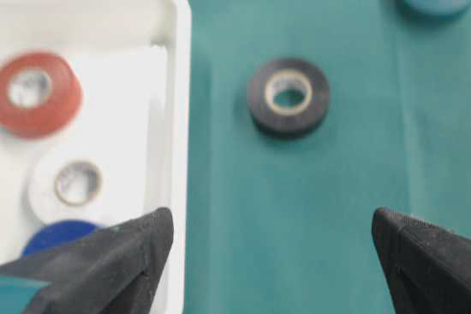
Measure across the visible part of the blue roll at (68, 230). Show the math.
True size: about 4.7 cm
Edges: (27, 243), (92, 223)
Apparent size = sqrt((92 - 27)^2 + (243 - 223)^2) = 68 px
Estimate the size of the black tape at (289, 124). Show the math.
True size: about 6.5 cm
Edges: (247, 97), (328, 97)
Apparent size = 328 - 247 = 81 px
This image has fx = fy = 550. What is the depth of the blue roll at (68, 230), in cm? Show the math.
Depth = focal length * true size / apparent size = 550 * 4.7 / 68 = 38.0 cm
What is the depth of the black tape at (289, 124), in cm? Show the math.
Depth = focal length * true size / apparent size = 550 * 6.5 / 81 = 44.1 cm
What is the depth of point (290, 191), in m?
0.429
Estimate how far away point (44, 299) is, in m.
0.091
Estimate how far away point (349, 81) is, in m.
0.459
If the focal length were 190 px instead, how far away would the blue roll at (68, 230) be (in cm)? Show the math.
Depth = focal length * true size / apparent size = 190 * 4.7 / 68 = 13.1 cm
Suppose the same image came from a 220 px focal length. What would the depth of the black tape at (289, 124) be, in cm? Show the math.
Depth = focal length * true size / apparent size = 220 * 6.5 / 81 = 17.7 cm
